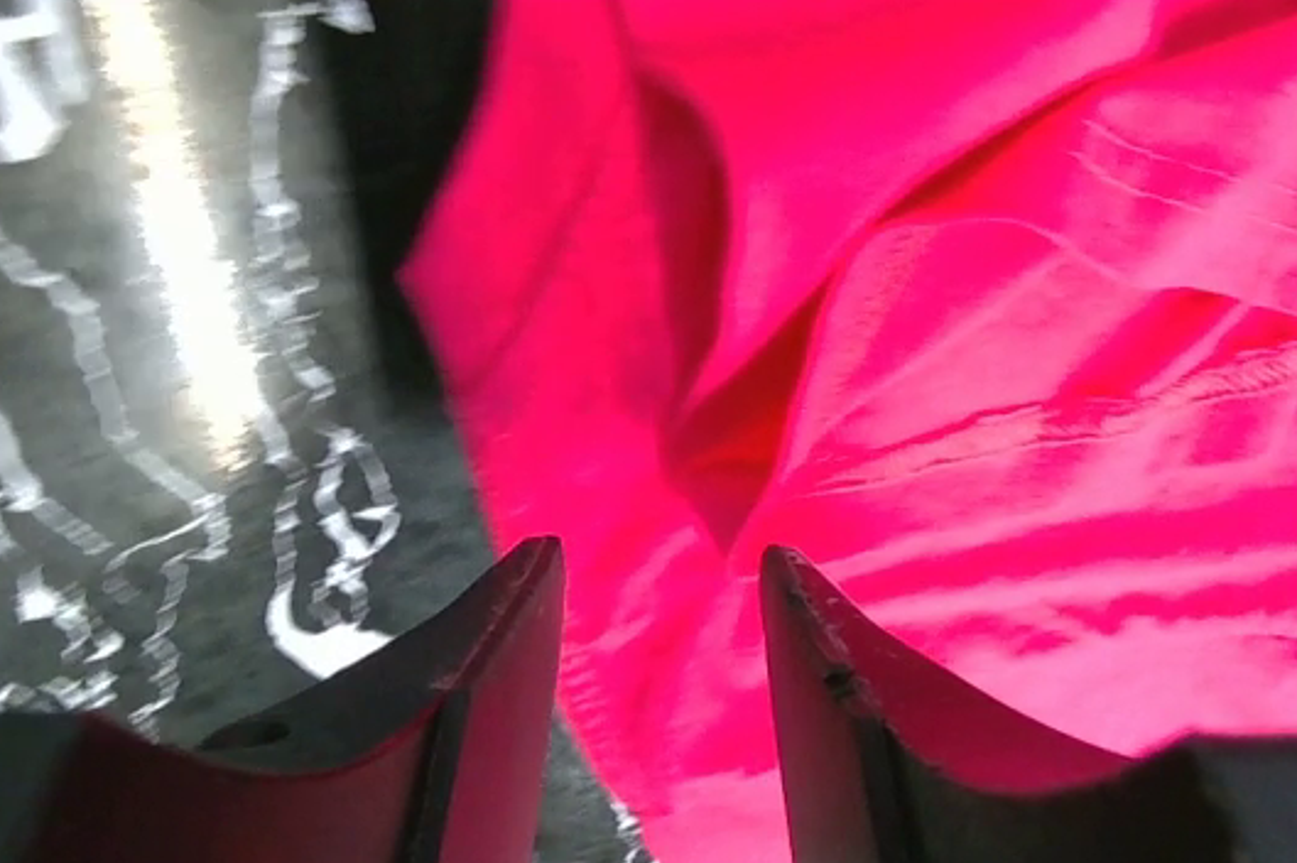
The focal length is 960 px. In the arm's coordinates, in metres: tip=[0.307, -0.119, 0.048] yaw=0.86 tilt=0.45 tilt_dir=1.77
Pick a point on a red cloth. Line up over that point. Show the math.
Red cloth: at (950, 224)
Spot straight below the gripper: (609, 458)
Offset right in the image ~ 0.053 m
Offset up in the image ~ 0.046 m
Image right, in the arm's axes = (cos(yaw), sin(yaw)) = (cos(0.86), sin(0.86)) = (0.652, 0.758)
Image up, in the arm's axes = (-sin(yaw), cos(yaw)) = (-0.758, 0.652)
Move = offset right * image right + offset up * image up = 0.053 * (0.652, 0.758) + 0.046 * (-0.758, 0.652) = (0.000, 0.070) m
Goal = tip + move = (0.307, -0.119) + (0.000, 0.070) = (0.307, -0.049) m
Distance to move = sqrt(0.000**2 + 0.070**2) = 0.070 m
Lined up to begin with (within 0.02 m)? 0.070 >= 0.02, so no
